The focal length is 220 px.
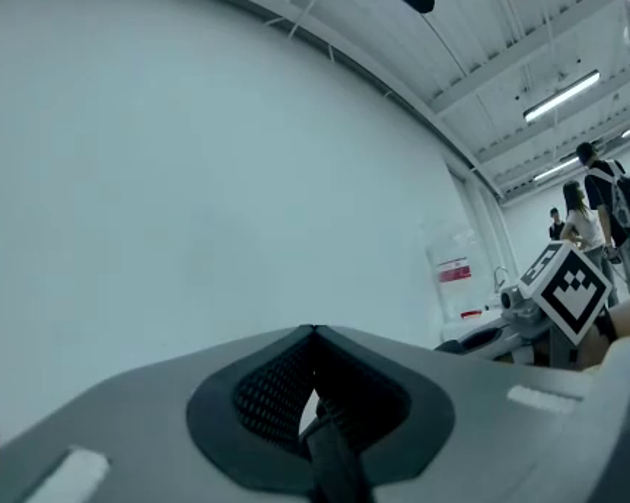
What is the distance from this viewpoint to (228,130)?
60.0 centimetres

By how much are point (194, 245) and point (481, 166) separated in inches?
163.32

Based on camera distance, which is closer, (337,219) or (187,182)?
(187,182)

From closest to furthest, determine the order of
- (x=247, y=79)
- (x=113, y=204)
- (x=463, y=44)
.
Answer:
(x=113, y=204) → (x=247, y=79) → (x=463, y=44)

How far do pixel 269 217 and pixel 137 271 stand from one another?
0.357 m

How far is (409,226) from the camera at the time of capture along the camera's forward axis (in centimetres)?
108.0

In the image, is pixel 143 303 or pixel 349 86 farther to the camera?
pixel 349 86

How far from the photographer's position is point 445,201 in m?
1.588

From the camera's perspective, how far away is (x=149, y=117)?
1.480 ft

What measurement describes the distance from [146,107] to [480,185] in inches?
180.27

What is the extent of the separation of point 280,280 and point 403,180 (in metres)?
1.009

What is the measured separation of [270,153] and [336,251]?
1.292 ft

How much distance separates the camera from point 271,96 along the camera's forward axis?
76.1 cm

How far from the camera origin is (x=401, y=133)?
1486 millimetres

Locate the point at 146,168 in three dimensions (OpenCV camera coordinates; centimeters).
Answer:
(-41.2, -19.4, 43.3)

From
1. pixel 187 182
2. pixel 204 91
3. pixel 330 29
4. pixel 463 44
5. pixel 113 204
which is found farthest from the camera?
pixel 463 44

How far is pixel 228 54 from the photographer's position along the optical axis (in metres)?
0.677

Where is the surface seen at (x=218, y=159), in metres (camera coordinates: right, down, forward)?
(-0.276, -0.257, 0.558)

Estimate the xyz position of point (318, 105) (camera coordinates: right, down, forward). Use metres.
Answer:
(0.021, -0.708, 0.934)

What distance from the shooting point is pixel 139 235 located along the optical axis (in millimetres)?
401

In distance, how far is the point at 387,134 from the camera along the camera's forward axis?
1.303 m

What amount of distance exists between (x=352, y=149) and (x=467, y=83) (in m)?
1.746

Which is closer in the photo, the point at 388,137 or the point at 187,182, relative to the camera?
the point at 187,182
